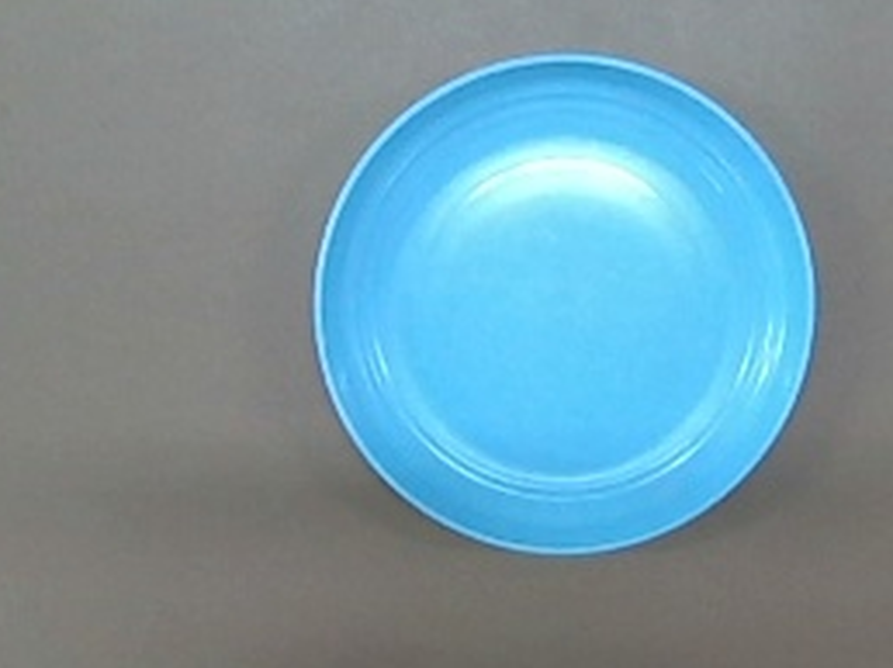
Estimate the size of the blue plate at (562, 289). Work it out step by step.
Actual size ≈ 19.5 cm
Edge pixels: (564, 57), (564, 552)
Apparent size = 552 - 57 = 495 px
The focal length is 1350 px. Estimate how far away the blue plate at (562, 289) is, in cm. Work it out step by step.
Distance from the camera = focal length × actual size / apparent size = 1350 × 19.5 / 495 = 53.2 cm
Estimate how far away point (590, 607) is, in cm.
57.8
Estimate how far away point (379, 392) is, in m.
0.543
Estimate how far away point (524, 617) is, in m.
0.579
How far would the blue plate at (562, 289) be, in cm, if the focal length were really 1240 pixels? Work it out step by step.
Distance from the camera = focal length × actual size / apparent size = 1240 × 19.5 / 495 = 48.8 cm
